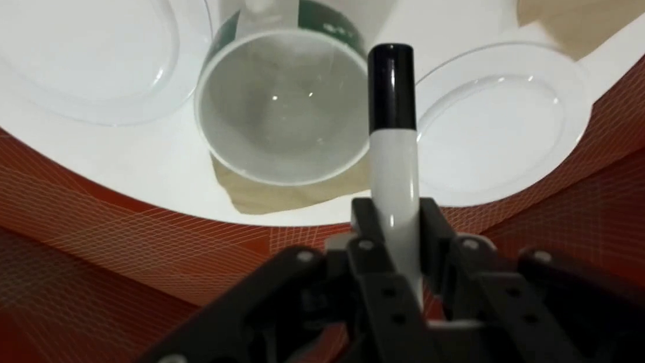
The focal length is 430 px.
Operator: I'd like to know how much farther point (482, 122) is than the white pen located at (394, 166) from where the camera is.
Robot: 23.5 cm behind.
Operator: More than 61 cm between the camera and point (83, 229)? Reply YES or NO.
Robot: YES
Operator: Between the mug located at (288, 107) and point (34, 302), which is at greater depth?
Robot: I'd go with point (34, 302).
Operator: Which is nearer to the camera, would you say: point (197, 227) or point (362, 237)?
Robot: Point (362, 237) sits closer.
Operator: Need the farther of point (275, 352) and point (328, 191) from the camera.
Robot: My answer is point (328, 191).
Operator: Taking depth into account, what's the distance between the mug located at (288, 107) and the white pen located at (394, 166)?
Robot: Around 19.5 cm, point to point.
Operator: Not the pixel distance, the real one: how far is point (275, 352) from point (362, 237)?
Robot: Roughly 4.2 cm.
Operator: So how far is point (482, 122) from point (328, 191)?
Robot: About 16.1 cm, straight-line.
